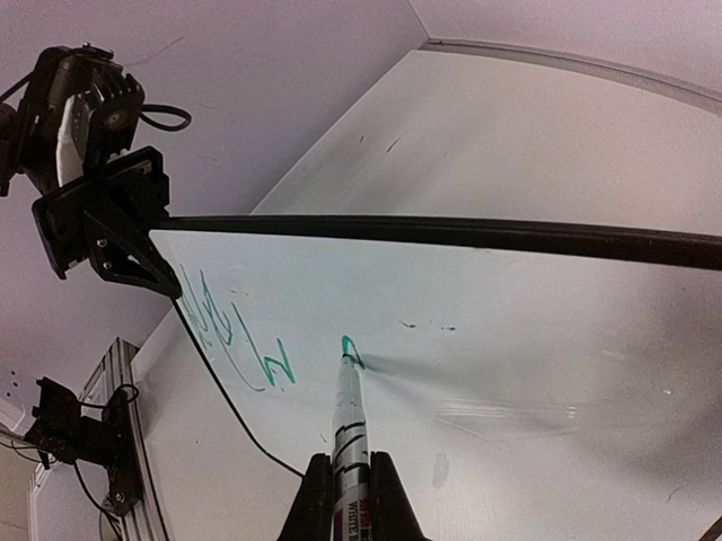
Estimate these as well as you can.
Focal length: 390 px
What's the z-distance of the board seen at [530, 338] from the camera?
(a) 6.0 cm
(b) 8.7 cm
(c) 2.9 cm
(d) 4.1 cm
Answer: b
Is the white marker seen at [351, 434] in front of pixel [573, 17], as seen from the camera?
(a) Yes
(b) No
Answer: a
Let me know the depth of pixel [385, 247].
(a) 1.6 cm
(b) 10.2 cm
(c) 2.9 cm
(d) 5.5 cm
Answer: b
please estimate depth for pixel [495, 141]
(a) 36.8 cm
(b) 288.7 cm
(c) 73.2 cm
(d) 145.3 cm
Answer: a
